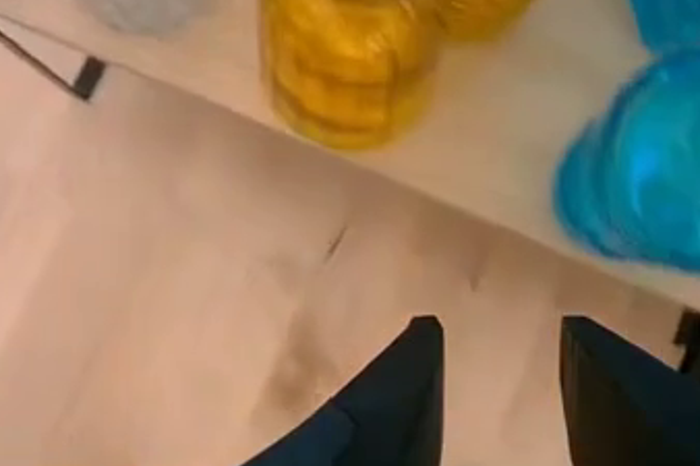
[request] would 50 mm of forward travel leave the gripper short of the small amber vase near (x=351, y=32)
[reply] Yes
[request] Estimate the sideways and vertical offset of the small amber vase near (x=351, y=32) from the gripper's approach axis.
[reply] Left by 1.3 in, up by 1.7 in
